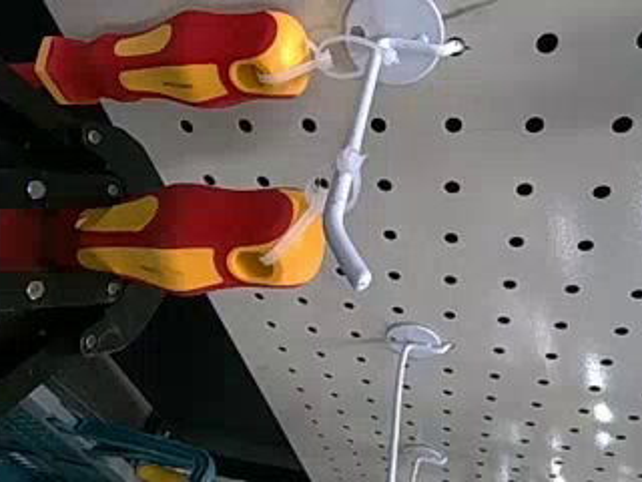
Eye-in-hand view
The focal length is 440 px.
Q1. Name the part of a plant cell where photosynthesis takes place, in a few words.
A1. The chloroplast

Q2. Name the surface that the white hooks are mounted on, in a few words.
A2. A light grey pegboard

Q3. Find the distance between the surface at (85, 85) and the camera.
A3. ~16.5 centimetres

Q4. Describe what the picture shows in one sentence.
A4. Two red and yellow tool handles with plastic loops are beside a white hook on a pegboard, with black gripper parts at the left edge.

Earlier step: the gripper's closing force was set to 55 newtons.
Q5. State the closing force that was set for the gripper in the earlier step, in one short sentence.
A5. The gripper's closing force was set to 55 newtons.

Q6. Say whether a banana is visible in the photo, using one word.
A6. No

Q7. How far is the surface at (215, 370) away from the surface at (85, 85)?
A7. ~39.7 centimetres

Q8. Please give distance of the hook at (338, 229) from the surface at (177, 47).
A8. ~9.5 centimetres

